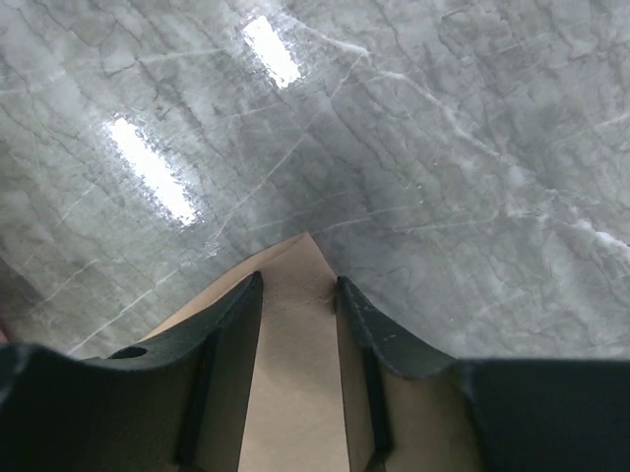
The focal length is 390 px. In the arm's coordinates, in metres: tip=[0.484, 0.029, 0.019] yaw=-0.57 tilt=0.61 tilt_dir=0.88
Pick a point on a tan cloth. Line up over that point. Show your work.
Tan cloth: at (293, 427)
Going straight down, the gripper lands at: (297, 280)
Gap right in the image ≈ -0.002 m
Gap up in the image ≈ -0.073 m
Image right, in the arm's axes = (cos(yaw), sin(yaw)) = (cos(-0.57), sin(-0.57)) = (0.842, -0.540)
Image up, in the arm's axes = (-sin(yaw), cos(yaw)) = (0.540, 0.842)
Move = gap right × image right + gap up × image up = -0.002 × (0.842, -0.540) + (-0.073) × (0.540, 0.842) = (-0.041, -0.060) m
Target = tip + move = (0.484, 0.029) + (-0.041, -0.060) = (0.443, -0.031) m
Distance to move = √((-0.041)² + (-0.060)²) = 0.073 m
Lined up to begin with (within 0.02 m)? 0.073 ≥ 0.02, so no
